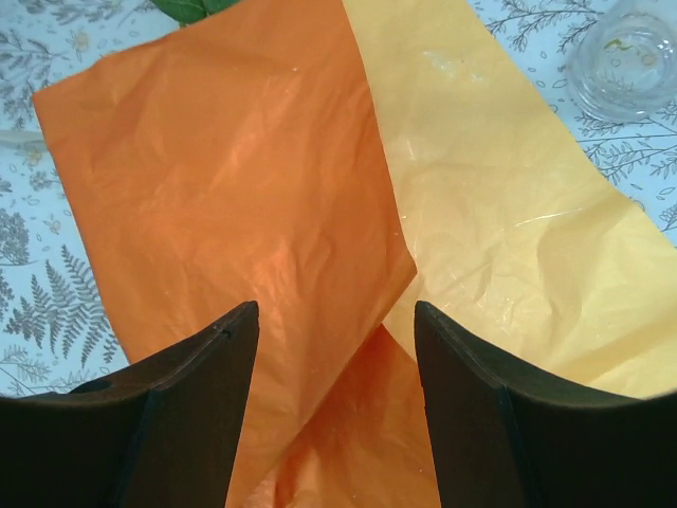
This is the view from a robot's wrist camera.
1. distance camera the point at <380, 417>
25.2 centimeters, roughly.
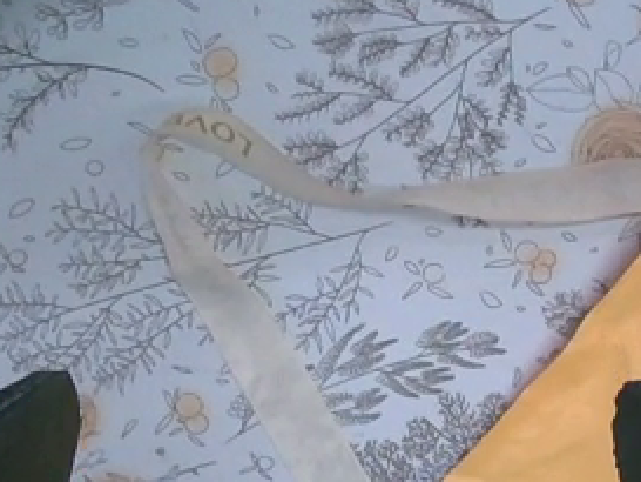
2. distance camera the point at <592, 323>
34.8 centimeters, roughly.
